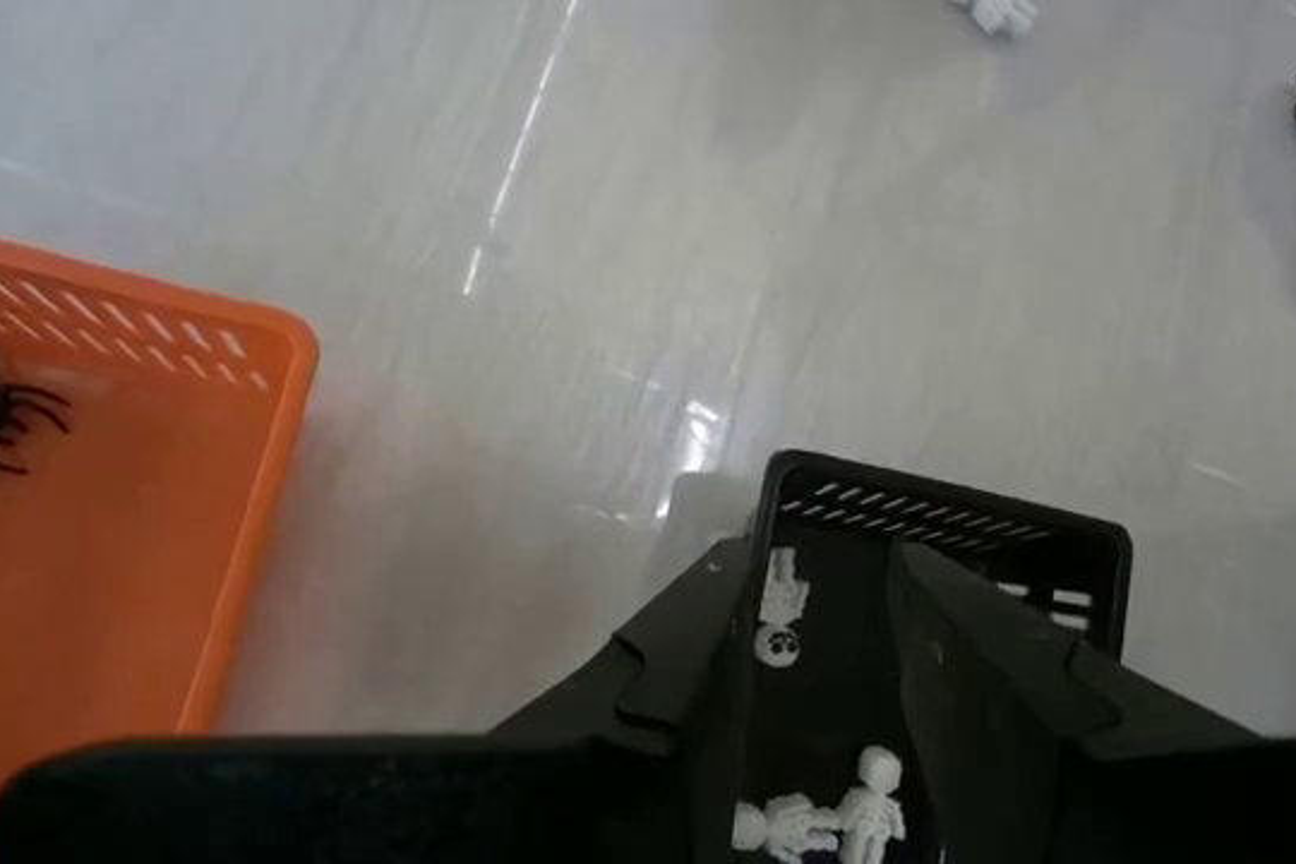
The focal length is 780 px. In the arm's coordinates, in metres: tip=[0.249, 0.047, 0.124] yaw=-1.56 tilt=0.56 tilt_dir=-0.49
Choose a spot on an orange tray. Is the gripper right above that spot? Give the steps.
Orange tray: pixel (126, 531)
Going straight down, the gripper lands at: (666, 559)
Gap right in the picture ~ -0.135 m
Gap up in the picture ~ 0.007 m
Picture right, in the arm's axes = (cos(yaw), sin(yaw)) = (cos(-1.56), sin(-1.56)) = (0.011, -1.000)
Picture up, in the arm's axes = (-sin(yaw), cos(yaw)) = (1.000, 0.011)
Move = gap right * picture right + gap up * picture up = -0.135 * (0.011, -1.000) + 0.007 * (1.000, 0.011) = (0.006, 0.135) m
Target = tip + move = (0.249, 0.047) + (0.006, 0.135) = (0.255, 0.182) m
Length of the move = sqrt(0.006**2 + 0.135**2) = 0.135 m
Lined up (within 0.02 m)? 0.135 >= 0.02, so no
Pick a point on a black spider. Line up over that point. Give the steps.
Black spider: pixel (3, 397)
Going straight down, the gripper lands at: (666, 559)
Gap right in the picture ~ -0.161 m
Gap up in the picture ~ 0.039 m
Picture right, in the arm's axes = (cos(yaw), sin(yaw)) = (cos(-1.56), sin(-1.56)) = (0.011, -1.000)
Picture up, in the arm's axes = (-sin(yaw), cos(yaw)) = (1.000, 0.011)
Move = gap right * picture right + gap up * picture up = -0.161 * (0.011, -1.000) + 0.039 * (1.000, 0.011) = (0.037, 0.161) m
Target = tip + move = (0.249, 0.047) + (0.037, 0.161) = (0.286, 0.208) m
Length of the move = sqrt(0.037**2 + 0.161**2) = 0.165 m
Lined up before moving (within 0.02 m)? 0.165 >= 0.02, so no
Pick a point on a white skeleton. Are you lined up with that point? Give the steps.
White skeleton: pixel (867, 812)
Going straight down, the gripper lands at: (666, 559)
Gap right in the picture ~ 0.060 m
Gap up in the picture ~ -0.076 m
Picture right, in the arm's axes = (cos(yaw), sin(yaw)) = (cos(-1.56), sin(-1.56)) = (0.011, -1.000)
Picture up, in the arm's axes = (-sin(yaw), cos(yaw)) = (1.000, 0.011)
Move = gap right * picture right + gap up * picture up = 0.060 * (0.011, -1.000) + (-0.076) * (1.000, 0.011) = (-0.075, -0.061) m
Target = tip + move = (0.249, 0.047) + (-0.075, -0.061) = (0.174, -0.014) m
Length of the move = sqrt((-0.075)**2 + (-0.061)**2) = 0.097 m
Lined up (within 0.02 m)? 0.097 >= 0.02, so no
